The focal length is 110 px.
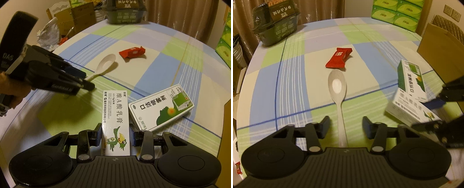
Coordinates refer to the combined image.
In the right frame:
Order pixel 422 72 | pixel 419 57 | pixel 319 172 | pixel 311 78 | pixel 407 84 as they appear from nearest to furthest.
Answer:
pixel 319 172 → pixel 407 84 → pixel 311 78 → pixel 422 72 → pixel 419 57

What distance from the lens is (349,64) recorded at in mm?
251

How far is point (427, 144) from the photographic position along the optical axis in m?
0.052

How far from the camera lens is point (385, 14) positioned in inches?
17.19

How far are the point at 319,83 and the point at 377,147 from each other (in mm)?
177

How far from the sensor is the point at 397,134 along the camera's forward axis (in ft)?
0.268

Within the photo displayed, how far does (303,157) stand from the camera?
50 mm

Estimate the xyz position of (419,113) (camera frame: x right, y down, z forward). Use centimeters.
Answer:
(11.8, 3.3, 14.3)

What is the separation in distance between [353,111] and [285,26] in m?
0.377

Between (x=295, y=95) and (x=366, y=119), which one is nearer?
(x=366, y=119)

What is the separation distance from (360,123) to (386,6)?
58.1 cm

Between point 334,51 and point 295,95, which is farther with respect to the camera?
point 334,51

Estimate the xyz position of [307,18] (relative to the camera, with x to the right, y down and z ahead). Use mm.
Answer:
(-472, -891, 1011)

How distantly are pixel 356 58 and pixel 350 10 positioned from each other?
41.57 inches

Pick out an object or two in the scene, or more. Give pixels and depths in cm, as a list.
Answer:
- checked worktop [293, 72]: 22.9 cm
- spoon [337, 92]: 19.8 cm

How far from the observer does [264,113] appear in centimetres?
16.7

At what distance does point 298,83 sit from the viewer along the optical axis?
211mm

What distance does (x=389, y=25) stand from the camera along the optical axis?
17.49 inches
